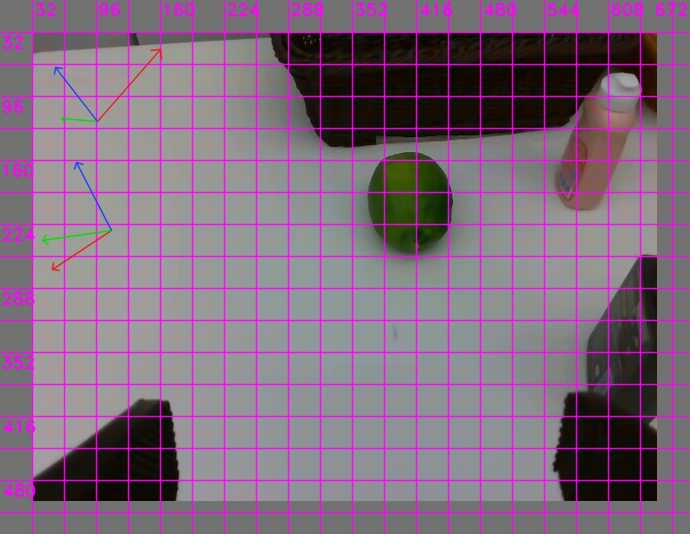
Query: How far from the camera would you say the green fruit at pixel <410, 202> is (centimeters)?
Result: 41.9 cm
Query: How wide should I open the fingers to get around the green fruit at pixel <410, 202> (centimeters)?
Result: 6.1 cm
